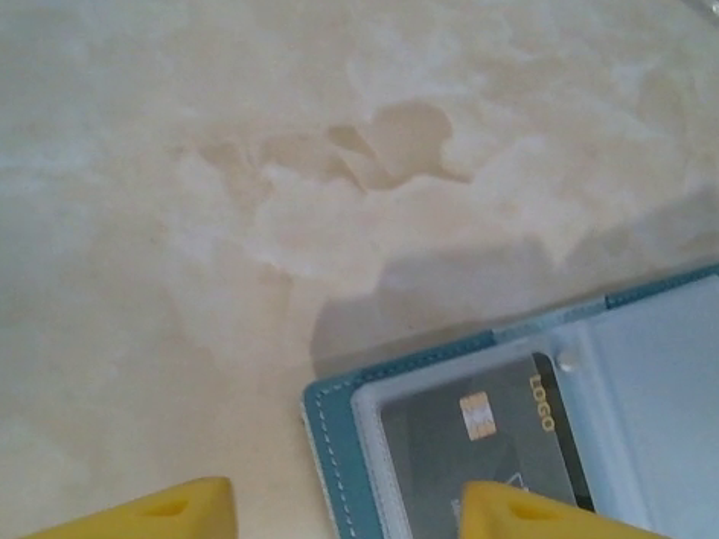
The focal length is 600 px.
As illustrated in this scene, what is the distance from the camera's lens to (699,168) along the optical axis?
217 millimetres

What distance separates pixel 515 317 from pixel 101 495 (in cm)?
12.1

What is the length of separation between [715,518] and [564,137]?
0.413ft

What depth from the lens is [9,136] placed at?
144mm

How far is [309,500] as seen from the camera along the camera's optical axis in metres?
0.149

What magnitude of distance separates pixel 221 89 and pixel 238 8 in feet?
0.086

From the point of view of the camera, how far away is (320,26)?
179 mm

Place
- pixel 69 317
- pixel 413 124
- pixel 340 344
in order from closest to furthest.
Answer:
pixel 69 317
pixel 340 344
pixel 413 124

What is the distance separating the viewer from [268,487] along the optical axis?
0.146 meters

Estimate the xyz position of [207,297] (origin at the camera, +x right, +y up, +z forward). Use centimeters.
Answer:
(-3.9, -0.7, 15.1)

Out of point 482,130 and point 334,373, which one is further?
point 482,130

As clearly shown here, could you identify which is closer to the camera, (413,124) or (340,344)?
(340,344)

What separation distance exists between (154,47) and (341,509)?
0.130 metres

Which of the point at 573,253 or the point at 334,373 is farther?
the point at 573,253

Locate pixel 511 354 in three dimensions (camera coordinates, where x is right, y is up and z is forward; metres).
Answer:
(0.042, -0.023, 0.165)

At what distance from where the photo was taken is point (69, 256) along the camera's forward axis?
14.3 cm

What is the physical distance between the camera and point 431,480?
0.150m

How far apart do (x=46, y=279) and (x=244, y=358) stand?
5.1 centimetres

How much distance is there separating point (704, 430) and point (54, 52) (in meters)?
0.212

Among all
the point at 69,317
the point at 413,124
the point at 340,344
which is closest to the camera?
the point at 69,317

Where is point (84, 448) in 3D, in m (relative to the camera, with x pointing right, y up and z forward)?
(-0.063, -0.041, 0.135)

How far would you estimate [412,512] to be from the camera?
5.83 inches

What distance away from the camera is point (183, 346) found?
0.147m
